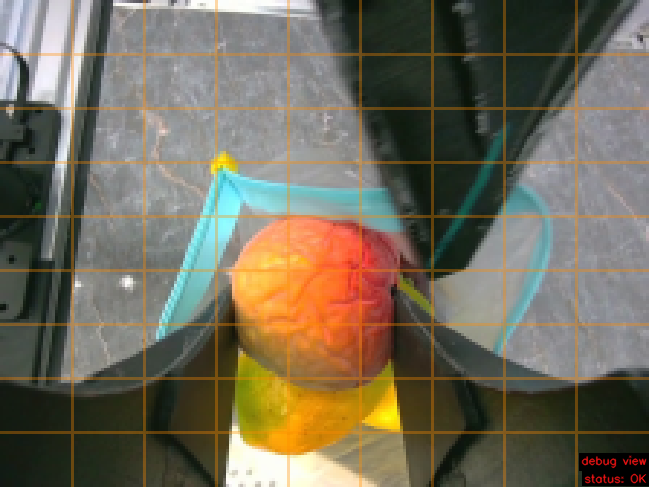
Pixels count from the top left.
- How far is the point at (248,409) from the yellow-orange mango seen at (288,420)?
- 1.6 cm.
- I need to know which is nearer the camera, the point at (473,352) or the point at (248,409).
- The point at (473,352).
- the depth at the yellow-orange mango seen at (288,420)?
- 14.9 cm.
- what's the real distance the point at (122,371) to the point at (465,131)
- 8.8 cm.
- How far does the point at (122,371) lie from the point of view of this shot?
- 7.6 cm.
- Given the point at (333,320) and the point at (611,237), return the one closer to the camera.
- The point at (333,320).
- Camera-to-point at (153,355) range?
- 8.6 cm.
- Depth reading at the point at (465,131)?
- 9.0 cm.
